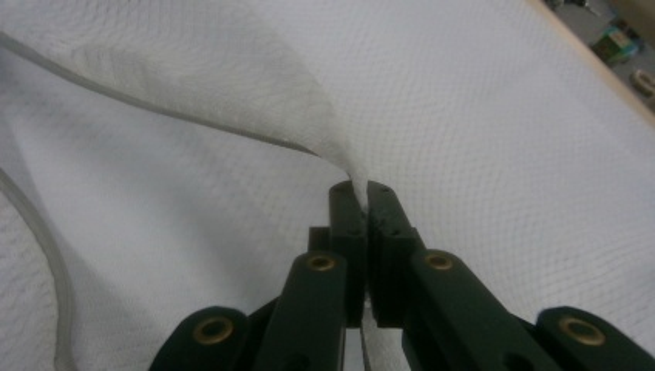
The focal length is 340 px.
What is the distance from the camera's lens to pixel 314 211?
0.18 metres

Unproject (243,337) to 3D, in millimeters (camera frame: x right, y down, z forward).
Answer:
(-13, 24, 53)

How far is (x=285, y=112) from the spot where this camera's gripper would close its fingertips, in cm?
7.0

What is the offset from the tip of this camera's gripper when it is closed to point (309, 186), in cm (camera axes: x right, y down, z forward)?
(-1.8, -0.6, 7.6)

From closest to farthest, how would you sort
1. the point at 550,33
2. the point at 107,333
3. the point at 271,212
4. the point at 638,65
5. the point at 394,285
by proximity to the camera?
the point at 394,285
the point at 107,333
the point at 271,212
the point at 550,33
the point at 638,65

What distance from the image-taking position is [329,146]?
0.14 meters

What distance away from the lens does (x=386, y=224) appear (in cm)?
8.1

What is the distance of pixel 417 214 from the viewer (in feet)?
0.67

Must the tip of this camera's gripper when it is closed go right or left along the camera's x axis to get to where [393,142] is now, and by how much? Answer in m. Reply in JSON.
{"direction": "right", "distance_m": 0.034}

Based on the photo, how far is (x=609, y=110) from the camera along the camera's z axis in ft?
0.98

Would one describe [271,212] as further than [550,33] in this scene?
No

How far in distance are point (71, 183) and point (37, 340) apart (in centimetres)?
6.7

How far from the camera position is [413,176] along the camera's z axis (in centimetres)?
21.2

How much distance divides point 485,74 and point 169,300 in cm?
27.2

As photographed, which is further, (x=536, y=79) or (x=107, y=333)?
(x=536, y=79)

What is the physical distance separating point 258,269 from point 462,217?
0.13 m

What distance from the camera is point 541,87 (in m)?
0.28

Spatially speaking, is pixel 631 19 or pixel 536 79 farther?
pixel 631 19

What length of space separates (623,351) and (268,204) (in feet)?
0.49

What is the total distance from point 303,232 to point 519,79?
0.763ft

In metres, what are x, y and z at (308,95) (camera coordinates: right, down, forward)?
(-0.009, -0.043, 0.161)

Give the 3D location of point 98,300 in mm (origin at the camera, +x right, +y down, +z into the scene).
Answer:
(-97, 49, 142)

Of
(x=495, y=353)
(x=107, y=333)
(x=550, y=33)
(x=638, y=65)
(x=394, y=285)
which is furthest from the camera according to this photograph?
(x=638, y=65)

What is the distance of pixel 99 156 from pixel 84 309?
2.78 inches

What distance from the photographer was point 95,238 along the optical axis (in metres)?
0.15

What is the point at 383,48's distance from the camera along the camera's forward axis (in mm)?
249

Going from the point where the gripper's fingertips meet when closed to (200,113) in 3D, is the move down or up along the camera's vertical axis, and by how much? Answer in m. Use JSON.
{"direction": "up", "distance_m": 0.043}
